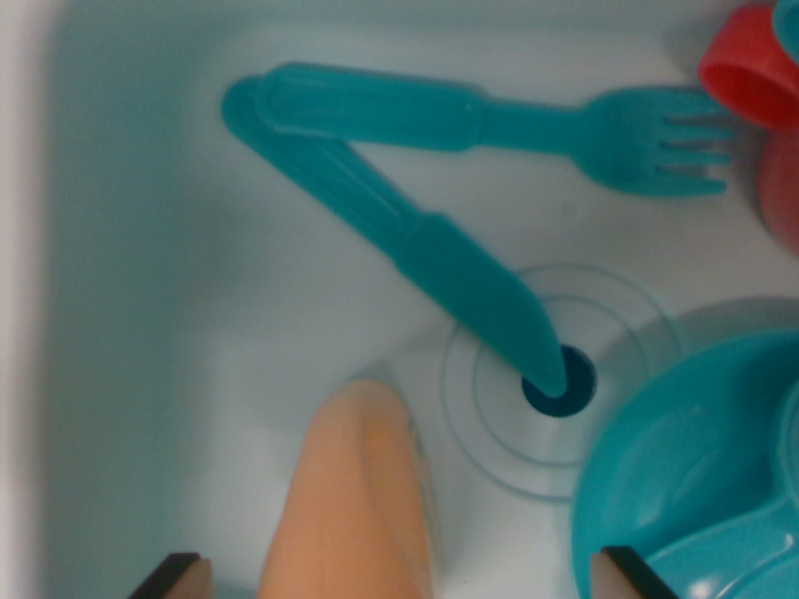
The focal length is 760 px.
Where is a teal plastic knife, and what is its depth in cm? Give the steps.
Position in the image: (412, 250)
Edge pixels: (232, 86), (562, 361)
Size in pixels = √((562 - 232)² + (361 - 86)²) = 430 px
Physical size ≈ 10.3 cm
Distance = focal length · physical size / size in pixels = 760 · 10.3 / 430 = 18.2 cm
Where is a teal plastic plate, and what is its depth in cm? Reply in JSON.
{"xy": [679, 462], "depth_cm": 17.6}
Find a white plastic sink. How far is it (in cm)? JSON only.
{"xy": [150, 311], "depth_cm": 16.8}
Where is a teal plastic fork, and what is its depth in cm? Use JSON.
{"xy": [499, 125], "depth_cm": 18.0}
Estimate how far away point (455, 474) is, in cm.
19.1
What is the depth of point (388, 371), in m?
0.189
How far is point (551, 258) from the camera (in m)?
0.185
